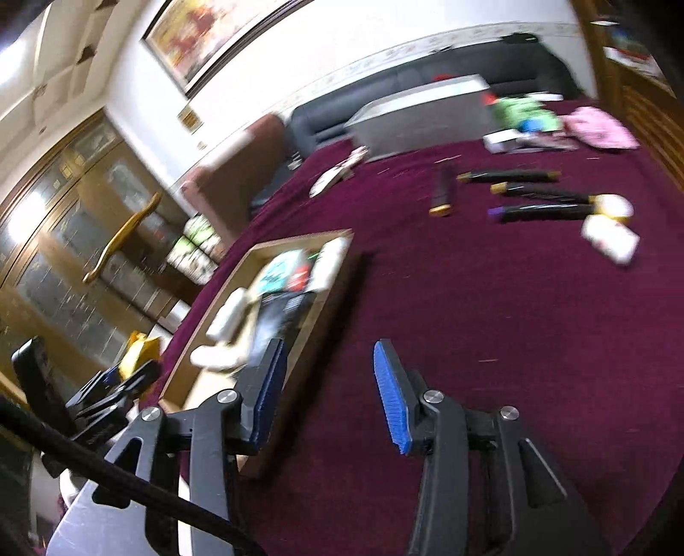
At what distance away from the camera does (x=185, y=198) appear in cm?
131.0

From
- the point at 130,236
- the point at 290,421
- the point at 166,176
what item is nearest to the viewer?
the point at 290,421

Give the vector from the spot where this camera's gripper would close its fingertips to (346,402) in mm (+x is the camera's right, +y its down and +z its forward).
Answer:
(15, 72, 88)

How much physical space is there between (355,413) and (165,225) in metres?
3.459

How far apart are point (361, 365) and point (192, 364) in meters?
0.257

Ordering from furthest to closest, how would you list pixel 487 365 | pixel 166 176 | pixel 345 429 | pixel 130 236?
pixel 166 176, pixel 130 236, pixel 345 429, pixel 487 365

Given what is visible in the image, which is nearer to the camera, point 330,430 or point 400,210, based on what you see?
point 330,430

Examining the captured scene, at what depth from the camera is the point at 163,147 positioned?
233.8 cm

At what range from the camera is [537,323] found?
0.167m

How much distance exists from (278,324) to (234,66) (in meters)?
2.155

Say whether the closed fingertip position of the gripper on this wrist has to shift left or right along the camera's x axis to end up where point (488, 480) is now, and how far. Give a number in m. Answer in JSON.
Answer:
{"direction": "right", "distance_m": 0.045}

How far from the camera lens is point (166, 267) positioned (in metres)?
0.875

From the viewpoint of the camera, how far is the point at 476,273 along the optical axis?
0.762 ft

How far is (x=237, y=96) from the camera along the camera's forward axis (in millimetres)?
1659

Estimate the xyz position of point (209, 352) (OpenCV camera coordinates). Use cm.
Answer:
(-15.9, 9.6, 31.8)

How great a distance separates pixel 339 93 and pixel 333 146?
962 millimetres

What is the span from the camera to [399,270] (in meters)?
0.289

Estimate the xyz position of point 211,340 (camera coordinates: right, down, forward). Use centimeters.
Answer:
(-17.9, 9.2, 36.6)

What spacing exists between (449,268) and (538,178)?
0.639ft

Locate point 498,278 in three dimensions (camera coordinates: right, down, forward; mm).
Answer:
(162, -2, 215)

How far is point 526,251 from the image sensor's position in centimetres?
21.2

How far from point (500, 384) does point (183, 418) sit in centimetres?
20.2

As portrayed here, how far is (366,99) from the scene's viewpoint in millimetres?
1234

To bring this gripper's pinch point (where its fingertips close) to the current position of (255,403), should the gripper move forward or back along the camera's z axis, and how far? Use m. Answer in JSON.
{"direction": "back", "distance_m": 0.054}

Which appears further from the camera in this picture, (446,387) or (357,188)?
(357,188)

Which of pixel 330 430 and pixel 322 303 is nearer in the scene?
pixel 330 430

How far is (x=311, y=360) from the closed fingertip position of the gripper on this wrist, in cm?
13.7
